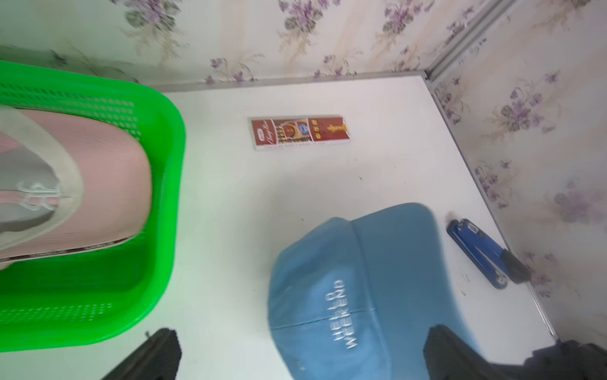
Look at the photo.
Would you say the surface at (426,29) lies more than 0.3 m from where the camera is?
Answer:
yes
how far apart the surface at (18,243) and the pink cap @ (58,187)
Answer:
0.084 m
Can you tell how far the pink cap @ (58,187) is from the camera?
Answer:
0.326 m
